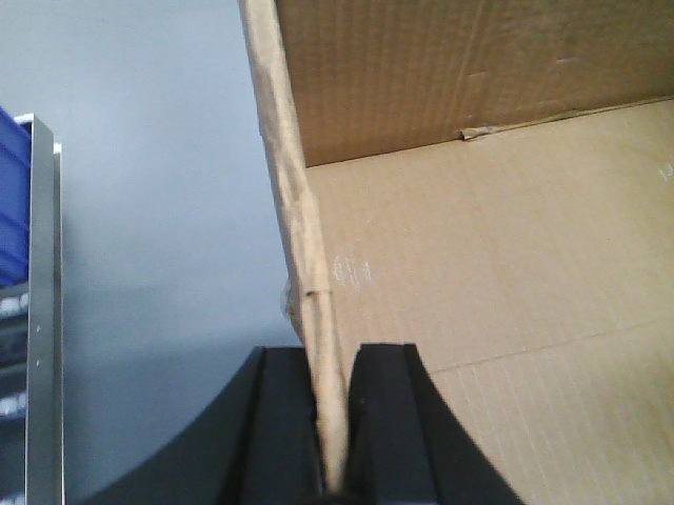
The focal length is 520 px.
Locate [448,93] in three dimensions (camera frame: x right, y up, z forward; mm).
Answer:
(73, 80, 305)

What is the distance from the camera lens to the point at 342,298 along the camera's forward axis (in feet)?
0.99

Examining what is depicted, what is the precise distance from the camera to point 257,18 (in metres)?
0.12

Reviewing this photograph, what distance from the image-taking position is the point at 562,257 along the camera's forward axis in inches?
12.45

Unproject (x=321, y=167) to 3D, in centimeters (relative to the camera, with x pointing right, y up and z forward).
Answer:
(-0.1, 4.1, 34.4)

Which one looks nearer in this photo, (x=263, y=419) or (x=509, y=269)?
(x=263, y=419)

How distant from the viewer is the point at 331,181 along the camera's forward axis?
0.34 metres

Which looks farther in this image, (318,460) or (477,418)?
(477,418)

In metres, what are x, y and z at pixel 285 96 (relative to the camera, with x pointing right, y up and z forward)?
(-0.009, 0.031, 0.120)

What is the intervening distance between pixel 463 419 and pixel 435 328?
0.05 meters

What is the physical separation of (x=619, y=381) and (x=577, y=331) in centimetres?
3.2

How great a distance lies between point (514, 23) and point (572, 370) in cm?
18.8

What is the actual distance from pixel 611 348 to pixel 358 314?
0.14 m

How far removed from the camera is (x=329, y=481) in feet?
0.28

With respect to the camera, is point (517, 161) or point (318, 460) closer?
point (318, 460)

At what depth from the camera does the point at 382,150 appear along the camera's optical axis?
0.34 m

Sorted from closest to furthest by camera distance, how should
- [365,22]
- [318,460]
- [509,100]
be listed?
[318,460], [365,22], [509,100]

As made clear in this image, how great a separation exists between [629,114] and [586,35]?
0.10 m

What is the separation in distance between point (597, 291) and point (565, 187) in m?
0.07

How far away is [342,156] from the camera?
0.34m

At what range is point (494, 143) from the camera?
1.143 ft

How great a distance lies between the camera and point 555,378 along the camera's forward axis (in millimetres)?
285

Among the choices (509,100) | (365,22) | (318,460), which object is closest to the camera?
(318,460)
